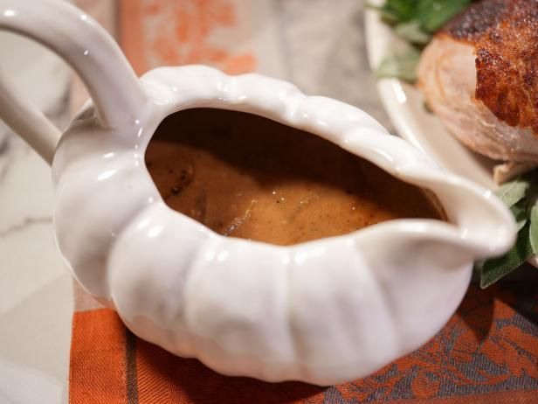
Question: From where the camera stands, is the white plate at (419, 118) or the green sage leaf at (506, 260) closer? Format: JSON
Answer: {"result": "green sage leaf"}

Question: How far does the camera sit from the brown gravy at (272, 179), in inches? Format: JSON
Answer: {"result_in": 14}

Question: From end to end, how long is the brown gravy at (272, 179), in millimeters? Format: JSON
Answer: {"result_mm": 123}

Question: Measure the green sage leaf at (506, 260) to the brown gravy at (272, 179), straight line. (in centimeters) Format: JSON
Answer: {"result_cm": 11}

